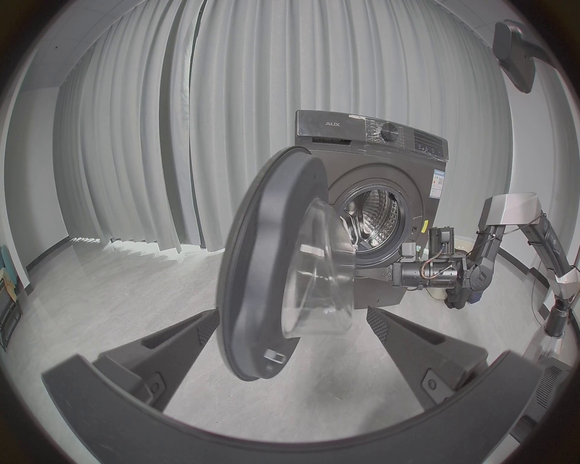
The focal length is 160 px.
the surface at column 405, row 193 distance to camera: 49 centimeters
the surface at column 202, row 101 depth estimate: 78 centimeters
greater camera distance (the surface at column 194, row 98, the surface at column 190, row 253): The surface at column 190, row 253
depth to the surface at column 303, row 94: 80 centimeters
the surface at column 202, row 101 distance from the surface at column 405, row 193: 129 centimeters
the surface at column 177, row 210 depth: 113 centimeters
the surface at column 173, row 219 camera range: 108 centimeters
